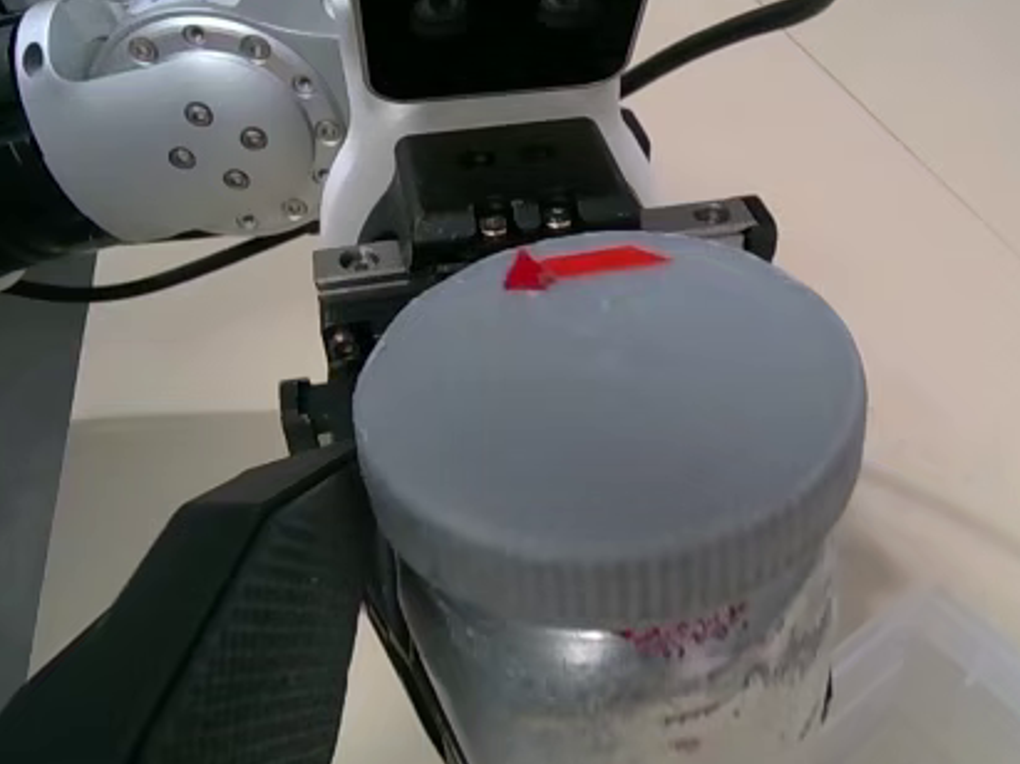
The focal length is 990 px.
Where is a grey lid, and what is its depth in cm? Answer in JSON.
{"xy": [619, 447], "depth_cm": 8.5}
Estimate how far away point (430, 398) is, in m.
0.090
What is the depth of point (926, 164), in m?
0.517
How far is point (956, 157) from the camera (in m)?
0.527
